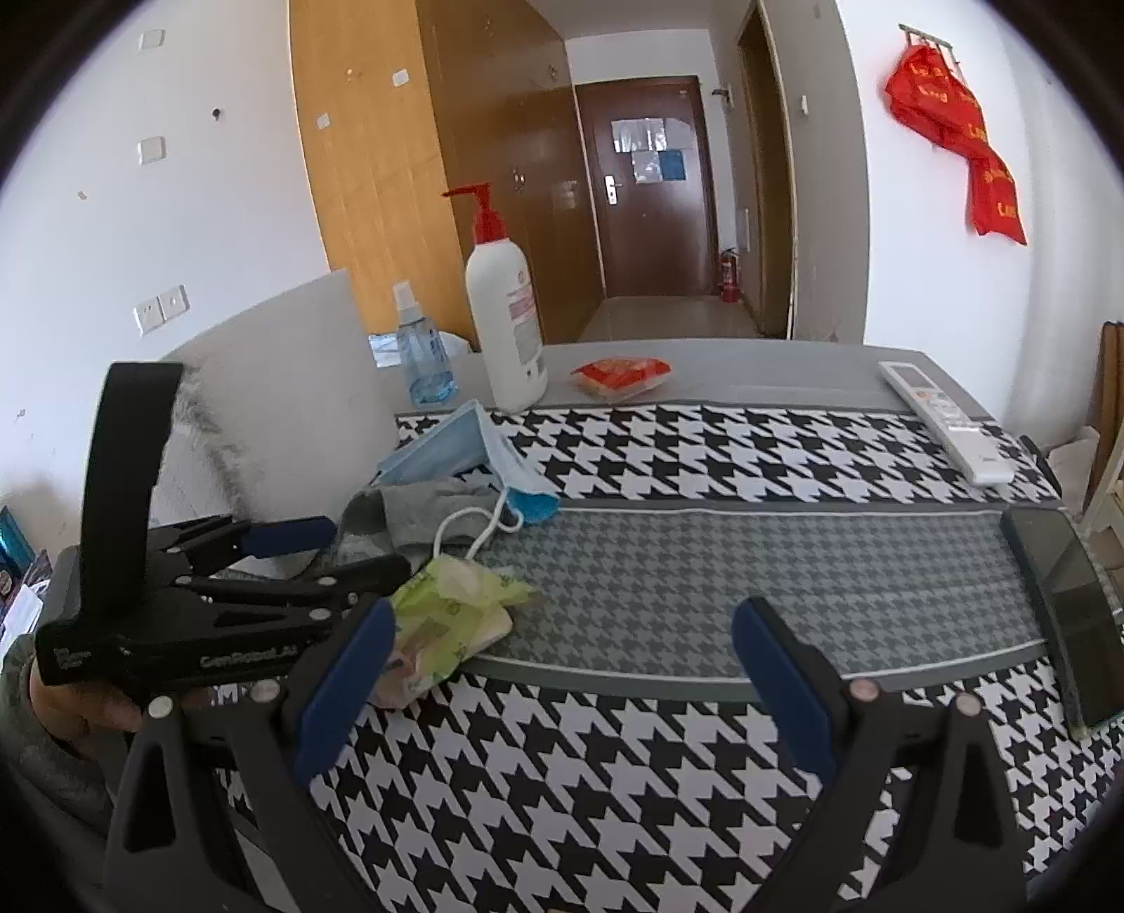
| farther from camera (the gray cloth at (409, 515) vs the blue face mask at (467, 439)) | the blue face mask |
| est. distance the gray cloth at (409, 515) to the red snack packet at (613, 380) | 7.9 inches |
